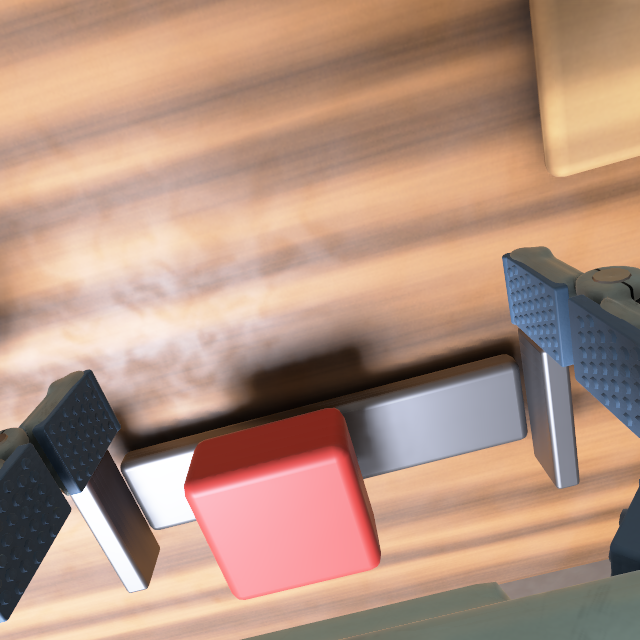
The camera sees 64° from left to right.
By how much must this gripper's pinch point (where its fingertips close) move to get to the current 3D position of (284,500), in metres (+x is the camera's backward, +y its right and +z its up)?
(-0.094, -0.012, -0.085)

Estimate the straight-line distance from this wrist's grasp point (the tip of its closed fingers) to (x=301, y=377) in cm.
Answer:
16.7

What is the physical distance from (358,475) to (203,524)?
86 millimetres

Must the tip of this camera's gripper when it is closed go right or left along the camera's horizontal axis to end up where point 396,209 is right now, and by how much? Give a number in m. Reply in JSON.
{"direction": "right", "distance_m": 0.050}

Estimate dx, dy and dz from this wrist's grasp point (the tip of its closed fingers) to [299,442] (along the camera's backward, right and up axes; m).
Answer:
(-0.097, -0.005, -0.056)

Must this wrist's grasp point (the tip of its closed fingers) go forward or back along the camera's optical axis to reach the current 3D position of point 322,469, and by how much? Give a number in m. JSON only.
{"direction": "forward", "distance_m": 0.088}

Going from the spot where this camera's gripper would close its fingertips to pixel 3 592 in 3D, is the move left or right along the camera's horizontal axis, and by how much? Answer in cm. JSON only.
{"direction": "left", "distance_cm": 6.3}

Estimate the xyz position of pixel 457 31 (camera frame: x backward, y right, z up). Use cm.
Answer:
(-26.1, 7.0, 14.7)

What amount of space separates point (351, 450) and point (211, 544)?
0.298 ft

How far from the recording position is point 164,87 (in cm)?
26.5

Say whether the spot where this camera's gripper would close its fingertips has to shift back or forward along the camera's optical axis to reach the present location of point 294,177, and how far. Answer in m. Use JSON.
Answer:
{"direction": "forward", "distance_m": 0.115}

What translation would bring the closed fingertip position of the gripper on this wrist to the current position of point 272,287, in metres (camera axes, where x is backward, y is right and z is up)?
(-0.139, -0.023, 0.028)

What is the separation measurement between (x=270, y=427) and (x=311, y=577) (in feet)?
0.28

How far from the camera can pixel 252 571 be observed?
0.28 meters

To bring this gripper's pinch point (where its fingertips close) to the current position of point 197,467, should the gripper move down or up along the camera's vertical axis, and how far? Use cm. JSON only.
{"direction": "down", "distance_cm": 7.0}

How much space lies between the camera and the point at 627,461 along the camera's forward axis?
37.3 cm

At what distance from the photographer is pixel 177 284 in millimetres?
306

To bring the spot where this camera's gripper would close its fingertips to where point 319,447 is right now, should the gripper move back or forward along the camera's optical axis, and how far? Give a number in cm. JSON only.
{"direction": "forward", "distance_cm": 9.0}

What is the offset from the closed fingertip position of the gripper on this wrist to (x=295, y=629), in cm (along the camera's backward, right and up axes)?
(11.8, 0.4, -2.3)

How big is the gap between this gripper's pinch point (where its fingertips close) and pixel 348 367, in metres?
0.17
